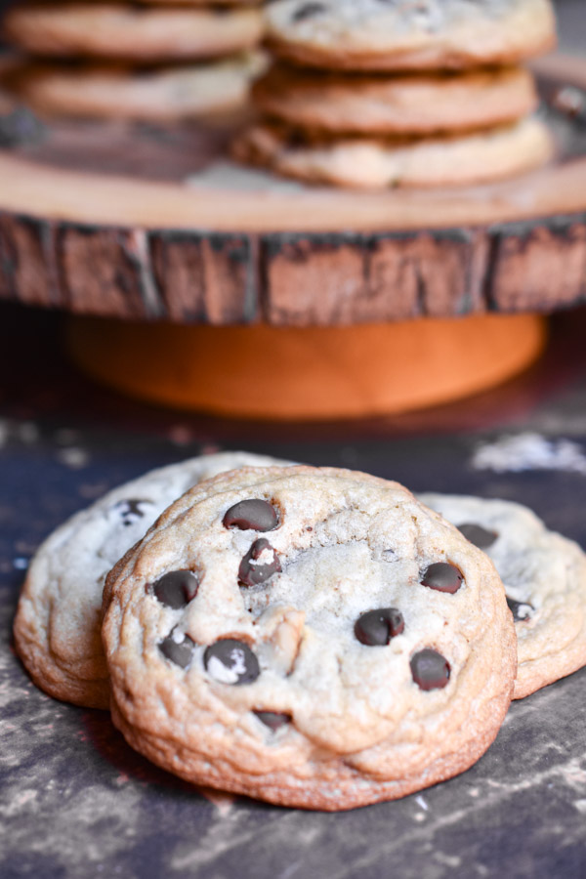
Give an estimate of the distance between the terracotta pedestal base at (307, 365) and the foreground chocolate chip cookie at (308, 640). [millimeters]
176
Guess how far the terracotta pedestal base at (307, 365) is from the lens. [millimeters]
449
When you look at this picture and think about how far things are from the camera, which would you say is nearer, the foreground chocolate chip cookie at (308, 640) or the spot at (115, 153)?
foreground chocolate chip cookie at (308, 640)
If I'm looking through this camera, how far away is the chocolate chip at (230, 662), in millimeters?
279
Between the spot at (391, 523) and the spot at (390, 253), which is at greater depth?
spot at (390, 253)
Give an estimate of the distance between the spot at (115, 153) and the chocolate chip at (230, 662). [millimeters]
210
